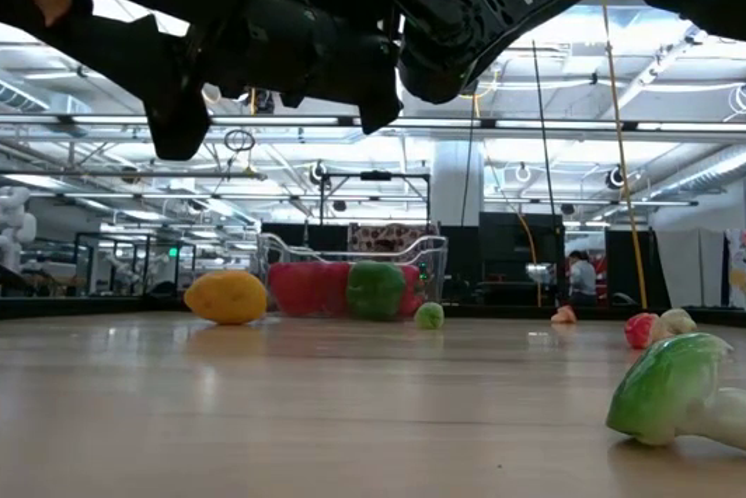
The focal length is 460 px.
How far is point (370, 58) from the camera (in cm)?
30.9
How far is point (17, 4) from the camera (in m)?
0.197
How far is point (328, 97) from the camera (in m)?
0.316
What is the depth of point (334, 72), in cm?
29.6
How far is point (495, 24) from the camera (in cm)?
31.1
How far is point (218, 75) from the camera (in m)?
0.276
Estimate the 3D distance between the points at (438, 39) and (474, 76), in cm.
7.0
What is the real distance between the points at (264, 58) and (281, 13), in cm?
2.8
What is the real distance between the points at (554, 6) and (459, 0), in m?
0.089
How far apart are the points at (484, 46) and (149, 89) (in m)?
0.209
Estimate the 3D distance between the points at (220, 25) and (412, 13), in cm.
12.1
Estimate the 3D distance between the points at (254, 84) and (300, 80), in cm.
2.8
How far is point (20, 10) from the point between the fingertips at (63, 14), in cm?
1.8
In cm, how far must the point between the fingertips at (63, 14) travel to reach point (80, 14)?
2.8
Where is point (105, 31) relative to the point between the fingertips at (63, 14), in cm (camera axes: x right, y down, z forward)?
0.0, -0.6, 3.0
